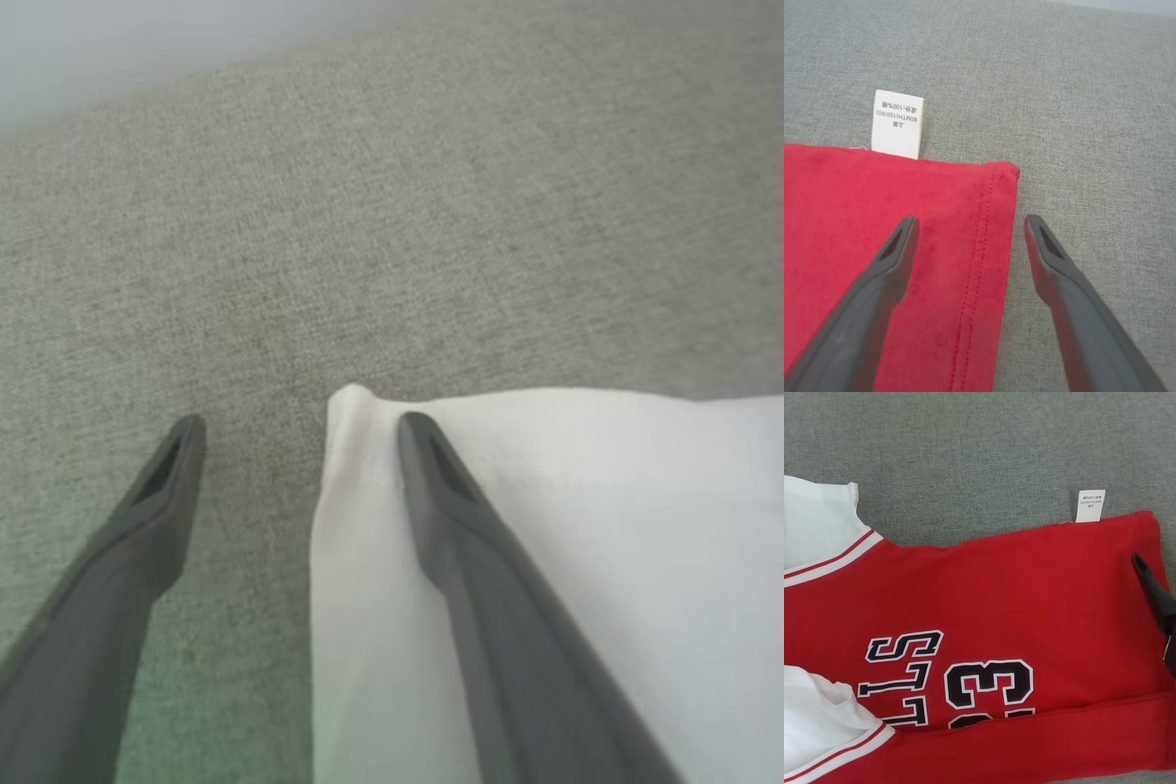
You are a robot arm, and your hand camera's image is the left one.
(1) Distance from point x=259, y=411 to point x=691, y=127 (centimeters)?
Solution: 11.2
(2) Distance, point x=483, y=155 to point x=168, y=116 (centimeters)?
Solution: 7.4
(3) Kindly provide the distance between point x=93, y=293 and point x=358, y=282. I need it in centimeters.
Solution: 5.5
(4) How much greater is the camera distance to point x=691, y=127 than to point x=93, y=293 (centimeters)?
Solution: 2.5
